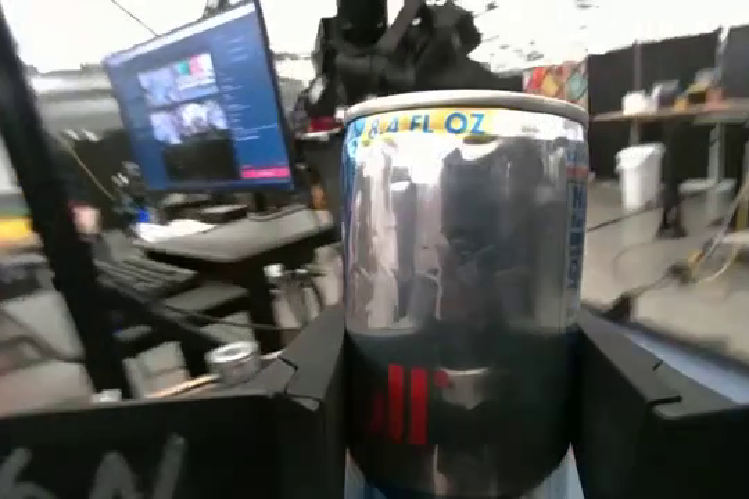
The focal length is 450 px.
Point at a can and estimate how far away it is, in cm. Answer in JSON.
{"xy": [468, 158], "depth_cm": 7.7}
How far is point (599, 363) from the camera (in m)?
0.086
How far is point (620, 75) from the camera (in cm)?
404.6
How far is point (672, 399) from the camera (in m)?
0.069
